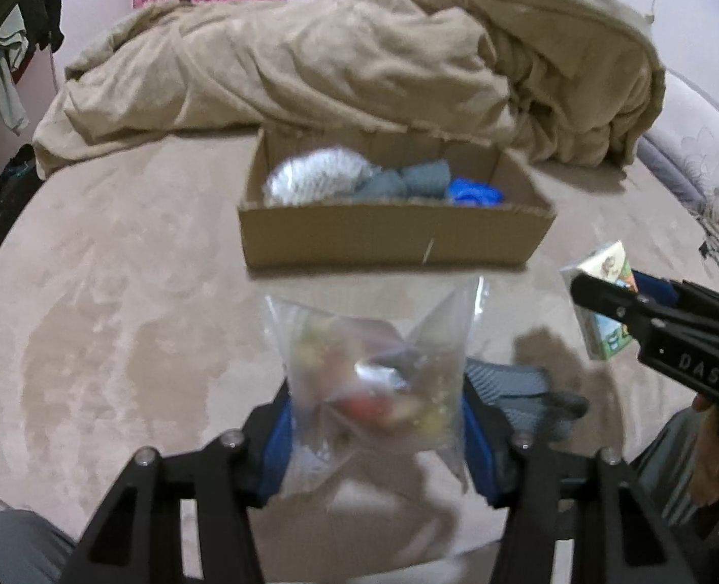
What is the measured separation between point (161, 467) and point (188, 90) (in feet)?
1.51

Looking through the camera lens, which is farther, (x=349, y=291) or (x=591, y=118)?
(x=591, y=118)

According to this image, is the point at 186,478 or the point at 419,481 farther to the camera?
the point at 419,481

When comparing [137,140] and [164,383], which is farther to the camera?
[137,140]

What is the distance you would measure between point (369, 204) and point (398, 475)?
0.17 metres

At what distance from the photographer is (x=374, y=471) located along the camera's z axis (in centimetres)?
16.6

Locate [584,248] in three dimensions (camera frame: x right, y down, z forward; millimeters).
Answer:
(281, -57, 315)

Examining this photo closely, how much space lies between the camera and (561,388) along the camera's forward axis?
0.672 feet

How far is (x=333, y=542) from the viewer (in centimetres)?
14.0

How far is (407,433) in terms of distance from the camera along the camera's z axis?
104mm

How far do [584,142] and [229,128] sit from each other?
0.65 m

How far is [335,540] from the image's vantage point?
14.1 cm

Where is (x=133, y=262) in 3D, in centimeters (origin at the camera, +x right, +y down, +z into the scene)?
(-20.7, -2.9, 23.1)

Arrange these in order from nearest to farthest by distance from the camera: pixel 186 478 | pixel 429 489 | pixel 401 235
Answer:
pixel 186 478 < pixel 429 489 < pixel 401 235

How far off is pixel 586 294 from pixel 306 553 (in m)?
0.22

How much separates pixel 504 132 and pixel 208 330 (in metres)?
0.47

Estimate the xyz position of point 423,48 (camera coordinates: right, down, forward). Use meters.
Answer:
(0.077, -0.315, 0.305)

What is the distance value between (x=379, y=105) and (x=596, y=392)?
1.345 ft

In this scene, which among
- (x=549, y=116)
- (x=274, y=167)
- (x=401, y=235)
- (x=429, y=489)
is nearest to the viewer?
(x=429, y=489)

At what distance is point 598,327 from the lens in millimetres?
144

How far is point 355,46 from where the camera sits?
317mm

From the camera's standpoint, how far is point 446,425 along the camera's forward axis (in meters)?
0.10

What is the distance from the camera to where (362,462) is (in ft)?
0.55
